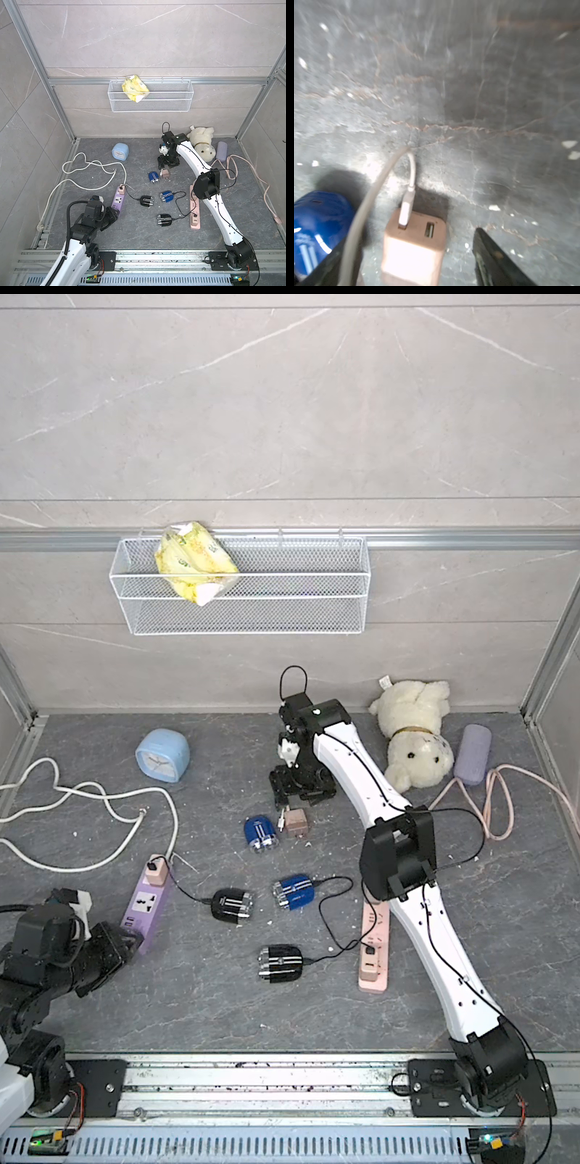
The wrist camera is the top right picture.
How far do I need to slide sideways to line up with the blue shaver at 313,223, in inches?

left by 2.8 inches

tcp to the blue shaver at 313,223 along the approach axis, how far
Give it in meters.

0.011 meters

